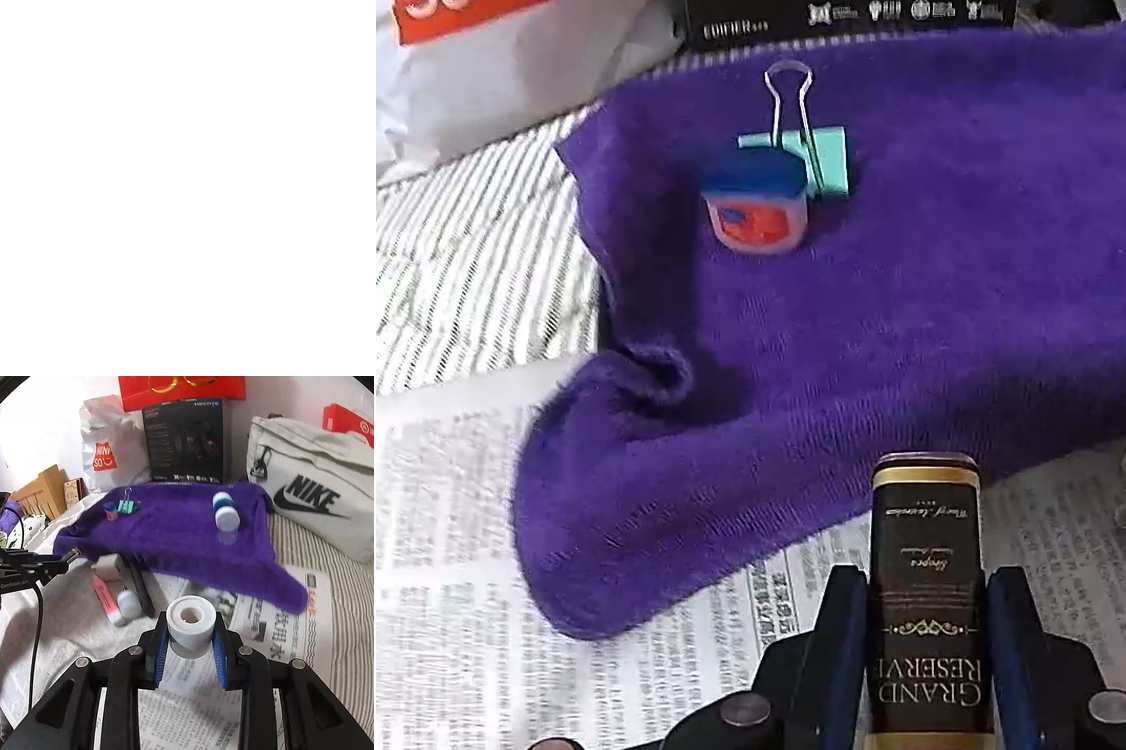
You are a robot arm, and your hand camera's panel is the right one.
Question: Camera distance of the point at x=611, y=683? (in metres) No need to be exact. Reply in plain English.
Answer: The estimated depth of the point at x=611, y=683 from the camera is 0.14 m.

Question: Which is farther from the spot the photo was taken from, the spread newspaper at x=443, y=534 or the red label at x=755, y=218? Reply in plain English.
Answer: Ranking the spread newspaper at x=443, y=534 and the red label at x=755, y=218 by depth, the farther comes out as the red label.

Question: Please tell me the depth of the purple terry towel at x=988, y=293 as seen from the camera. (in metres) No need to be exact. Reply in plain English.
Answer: The distance between the lens and the purple terry towel at x=988, y=293 is 0.20 m.

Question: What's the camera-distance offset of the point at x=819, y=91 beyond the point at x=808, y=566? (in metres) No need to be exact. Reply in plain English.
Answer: The depth gap between the point at x=808, y=566 and the farther point at x=819, y=91 is 0.12 m.

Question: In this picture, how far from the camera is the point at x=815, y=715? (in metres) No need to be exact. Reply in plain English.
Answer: As far as I can tell, the point at x=815, y=715 is 0.07 m from the camera.

